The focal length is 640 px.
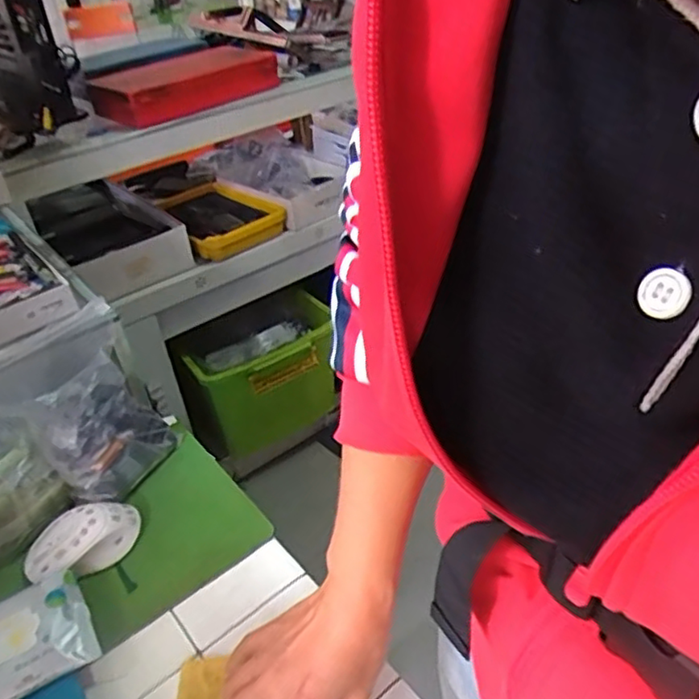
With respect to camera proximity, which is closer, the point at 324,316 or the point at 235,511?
the point at 235,511

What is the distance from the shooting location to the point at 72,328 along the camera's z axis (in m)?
0.61

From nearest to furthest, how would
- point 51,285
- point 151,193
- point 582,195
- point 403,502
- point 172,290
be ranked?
1. point 582,195
2. point 403,502
3. point 51,285
4. point 172,290
5. point 151,193

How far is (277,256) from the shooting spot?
4.615 ft

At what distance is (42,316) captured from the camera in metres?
0.61

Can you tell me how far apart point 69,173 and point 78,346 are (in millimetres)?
531

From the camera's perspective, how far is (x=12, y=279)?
2.151 feet

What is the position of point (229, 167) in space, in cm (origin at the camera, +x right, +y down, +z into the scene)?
(-28.4, -43.3, 151.5)

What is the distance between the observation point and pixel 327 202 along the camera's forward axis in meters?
1.37

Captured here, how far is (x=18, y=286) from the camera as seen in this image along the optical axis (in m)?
0.65

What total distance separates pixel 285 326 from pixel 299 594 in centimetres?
103.3

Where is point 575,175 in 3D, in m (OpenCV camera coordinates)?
(0.061, -0.047, 0.172)

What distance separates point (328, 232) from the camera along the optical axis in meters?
1.44

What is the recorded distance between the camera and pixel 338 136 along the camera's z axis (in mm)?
1617

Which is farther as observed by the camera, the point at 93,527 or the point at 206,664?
the point at 93,527

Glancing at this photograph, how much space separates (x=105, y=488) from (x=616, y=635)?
0.49 meters

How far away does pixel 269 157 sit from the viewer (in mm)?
1504

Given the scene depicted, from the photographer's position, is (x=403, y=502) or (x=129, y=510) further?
(x=129, y=510)

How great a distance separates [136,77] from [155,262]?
355 millimetres

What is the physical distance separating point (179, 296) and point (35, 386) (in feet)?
2.32

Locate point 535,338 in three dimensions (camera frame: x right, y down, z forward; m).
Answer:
(0.057, -0.003, 0.195)

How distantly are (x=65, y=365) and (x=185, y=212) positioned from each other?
92.3cm

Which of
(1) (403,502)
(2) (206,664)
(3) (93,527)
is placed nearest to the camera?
(1) (403,502)
